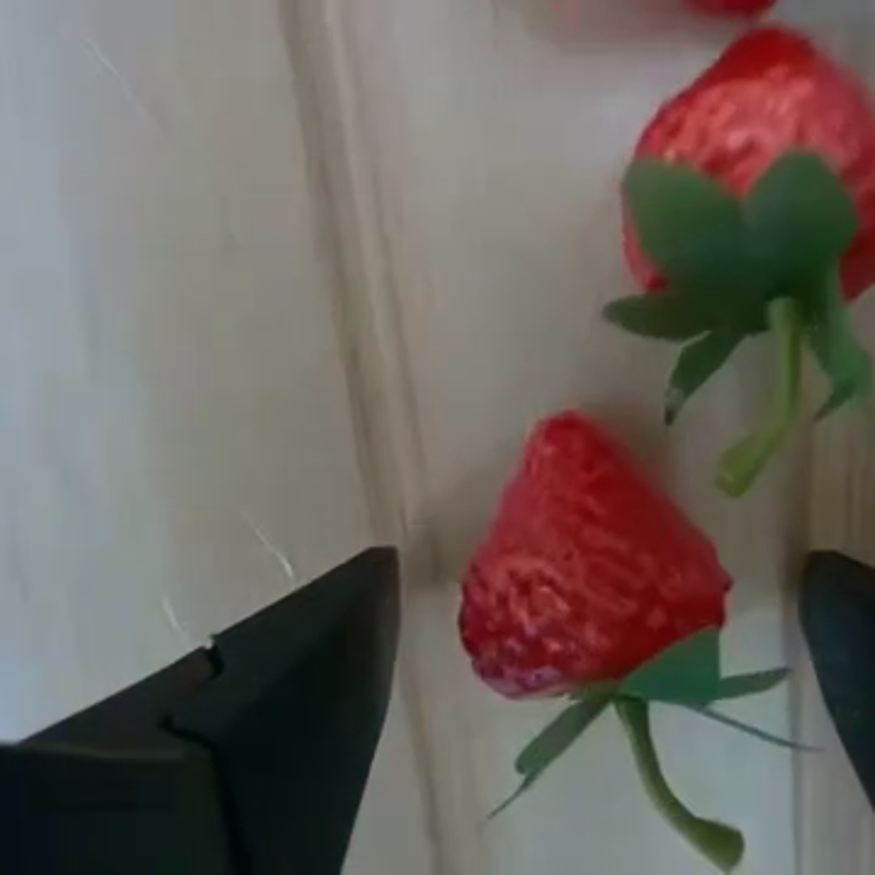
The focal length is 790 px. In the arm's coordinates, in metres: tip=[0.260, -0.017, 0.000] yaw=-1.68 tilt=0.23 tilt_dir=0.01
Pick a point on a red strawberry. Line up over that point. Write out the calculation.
Red strawberry: at (584, 584)
Where the gripper would land: (604, 583)
Error right in the image ≈ -0.004 m
Error up in the image ≈ 0.007 m
Image right, in the arm's axes = (cos(yaw), sin(yaw)) = (cos(-1.68), sin(-1.68)) = (-0.109, -0.994)
Image up, in the arm's axes = (-sin(yaw), cos(yaw)) = (0.994, -0.109)
Move = error right · image right + error up · image up = -0.004 · (-0.109, -0.994) + 0.007 · (0.994, -0.109) = (0.007, 0.003) m
Goal = tip + move = (0.260, -0.017) + (0.007, 0.003) = (0.267, -0.014) m
Distance to move = √(0.007² + 0.003²) = 0.008 m
Already lined up (within 0.02 m)? 0.008 < 0.02, so yes
